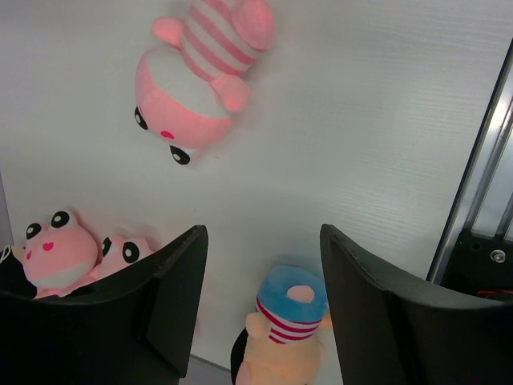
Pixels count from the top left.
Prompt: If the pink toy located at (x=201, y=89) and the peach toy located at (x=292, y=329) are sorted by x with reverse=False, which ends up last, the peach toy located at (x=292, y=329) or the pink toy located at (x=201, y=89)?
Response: the peach toy

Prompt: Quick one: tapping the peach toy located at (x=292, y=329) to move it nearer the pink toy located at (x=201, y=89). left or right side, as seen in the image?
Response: right

